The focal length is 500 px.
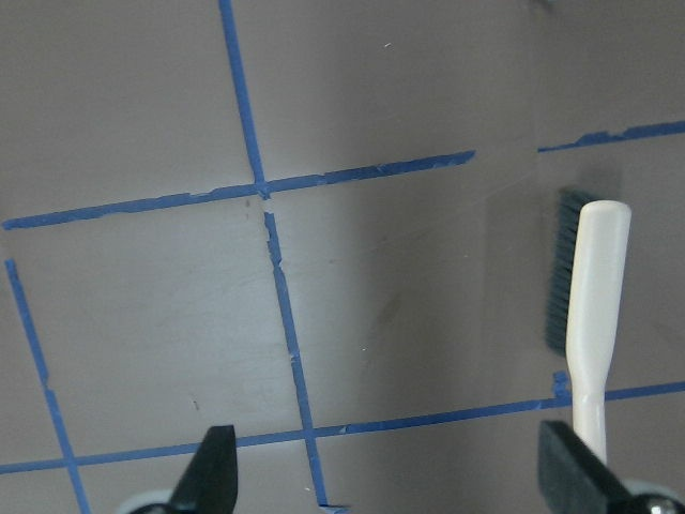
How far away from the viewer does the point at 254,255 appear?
0.444 meters

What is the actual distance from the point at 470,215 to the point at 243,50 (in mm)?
235

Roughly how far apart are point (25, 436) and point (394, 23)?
516mm

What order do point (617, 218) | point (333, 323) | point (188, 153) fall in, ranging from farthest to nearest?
point (333, 323), point (188, 153), point (617, 218)

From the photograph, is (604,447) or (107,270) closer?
(604,447)

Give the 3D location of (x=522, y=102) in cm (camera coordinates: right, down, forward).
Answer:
(14.7, -13.0, 41.2)

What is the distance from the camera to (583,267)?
387 millimetres

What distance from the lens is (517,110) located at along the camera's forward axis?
414 millimetres

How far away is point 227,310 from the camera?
17.92 inches

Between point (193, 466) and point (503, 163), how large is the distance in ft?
1.217

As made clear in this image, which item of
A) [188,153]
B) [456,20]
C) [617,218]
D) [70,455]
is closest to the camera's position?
[617,218]

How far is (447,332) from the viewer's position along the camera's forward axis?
45.6 centimetres

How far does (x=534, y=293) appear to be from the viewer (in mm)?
446

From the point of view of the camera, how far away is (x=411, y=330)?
17.96 inches

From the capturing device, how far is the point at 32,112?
421 millimetres

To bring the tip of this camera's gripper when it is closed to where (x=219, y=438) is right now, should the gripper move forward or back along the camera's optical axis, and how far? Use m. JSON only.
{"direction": "back", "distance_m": 0.025}

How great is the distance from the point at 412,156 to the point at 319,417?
25.8 centimetres

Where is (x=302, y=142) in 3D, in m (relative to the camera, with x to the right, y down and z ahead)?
(-0.037, -0.099, 0.423)

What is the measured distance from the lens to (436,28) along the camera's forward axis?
0.401 meters

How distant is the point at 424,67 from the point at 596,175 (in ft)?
0.567

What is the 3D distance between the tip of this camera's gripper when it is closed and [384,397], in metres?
0.320

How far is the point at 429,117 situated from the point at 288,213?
5.73 inches

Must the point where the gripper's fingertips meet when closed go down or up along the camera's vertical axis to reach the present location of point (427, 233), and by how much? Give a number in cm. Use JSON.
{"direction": "up", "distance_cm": 7.9}

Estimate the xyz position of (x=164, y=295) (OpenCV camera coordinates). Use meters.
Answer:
(-0.165, 0.033, 0.453)

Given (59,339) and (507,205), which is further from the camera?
(59,339)

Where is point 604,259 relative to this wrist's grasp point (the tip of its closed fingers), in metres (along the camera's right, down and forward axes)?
(0.187, -0.057, 0.222)

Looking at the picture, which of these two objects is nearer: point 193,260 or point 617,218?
point 617,218
